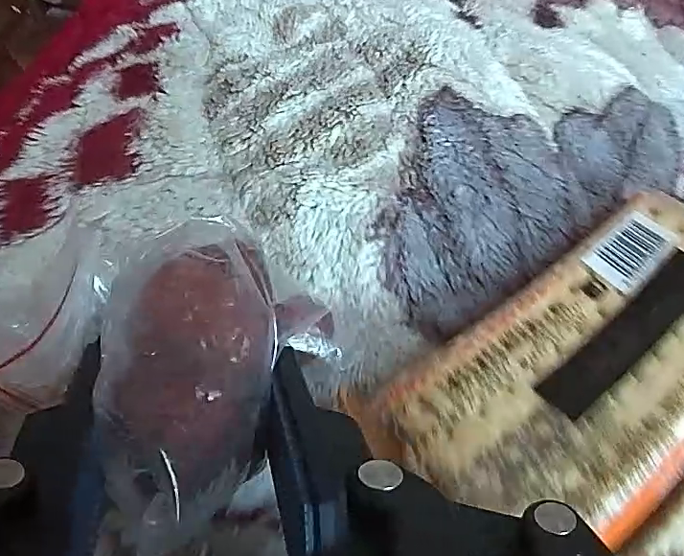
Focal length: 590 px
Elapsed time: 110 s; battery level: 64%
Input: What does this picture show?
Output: It shows a black gripper holding a plastic-wrapped reddish-brown item above a fluffy patterned fabric, with a barcoded packet nearby.
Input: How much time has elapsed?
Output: The elapsed time is 110 s.
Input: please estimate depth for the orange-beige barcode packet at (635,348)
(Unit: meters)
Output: 0.121m
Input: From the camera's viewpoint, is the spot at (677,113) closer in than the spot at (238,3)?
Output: yes
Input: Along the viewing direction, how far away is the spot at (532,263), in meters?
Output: 0.158m
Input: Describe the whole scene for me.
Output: A black gripper holds a rounded reddish-brown item wrapped in clear plastic. Below it is a fluffy cream fabric with red and greyish-purple patterns. A beige and orange packet with a barcode label lies on the right.
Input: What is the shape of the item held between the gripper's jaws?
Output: Rounded, roughly oval
